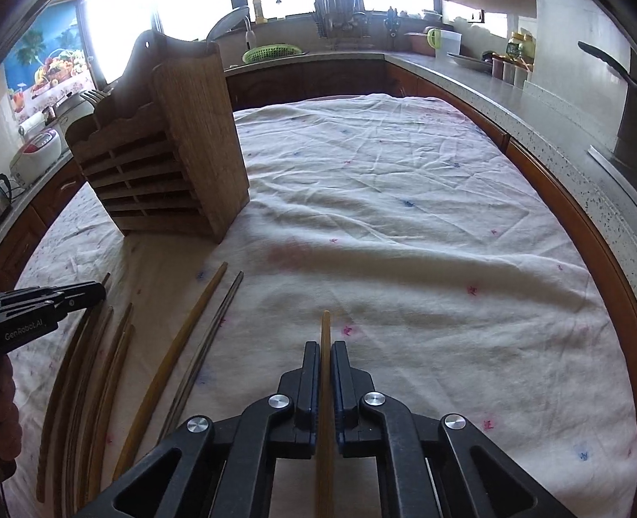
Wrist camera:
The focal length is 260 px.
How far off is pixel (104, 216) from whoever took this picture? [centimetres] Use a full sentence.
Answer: Pixel (104, 216) is at a depth of 26.2 centimetres.
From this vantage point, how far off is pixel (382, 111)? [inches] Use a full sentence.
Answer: Relative to the camera, pixel (382, 111) sits at a depth of 14.1 inches.
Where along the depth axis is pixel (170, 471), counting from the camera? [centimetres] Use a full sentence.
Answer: From the lens, pixel (170, 471) is about 4.4 centimetres away.
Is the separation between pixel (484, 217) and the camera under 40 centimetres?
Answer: Yes
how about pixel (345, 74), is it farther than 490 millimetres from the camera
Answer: Yes
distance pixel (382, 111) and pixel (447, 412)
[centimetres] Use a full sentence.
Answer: As the crow flies, pixel (382, 111) to pixel (447, 412) is 40.3 centimetres.
